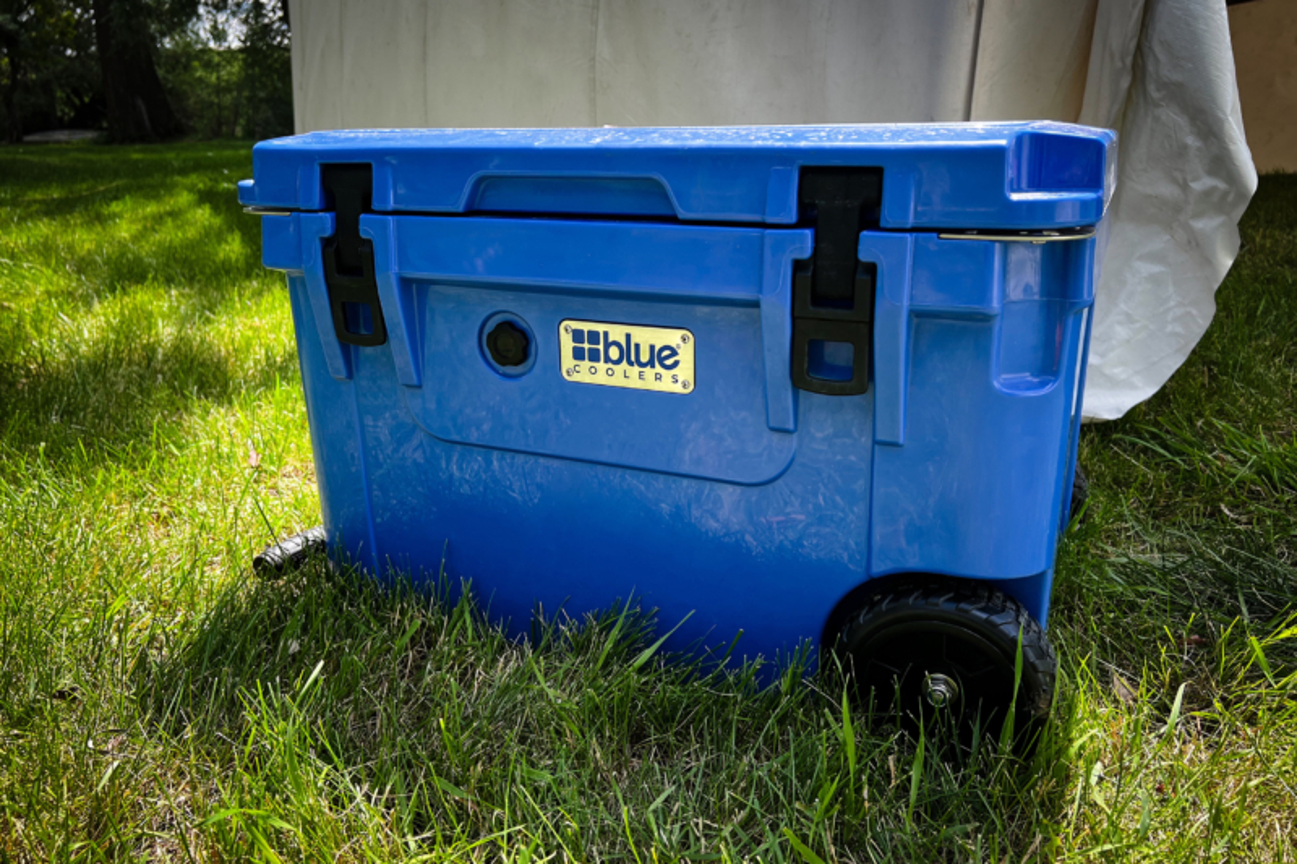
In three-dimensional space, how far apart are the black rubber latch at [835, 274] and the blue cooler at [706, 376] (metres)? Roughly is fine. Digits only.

0.13

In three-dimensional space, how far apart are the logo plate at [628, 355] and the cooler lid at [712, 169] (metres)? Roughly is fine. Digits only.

0.17

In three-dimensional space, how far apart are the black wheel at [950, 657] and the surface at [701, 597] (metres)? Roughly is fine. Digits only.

0.21

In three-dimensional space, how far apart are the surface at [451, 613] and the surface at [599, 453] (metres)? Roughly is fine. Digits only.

0.24

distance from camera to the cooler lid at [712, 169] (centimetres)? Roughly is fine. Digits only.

84

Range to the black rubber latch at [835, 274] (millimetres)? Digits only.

827

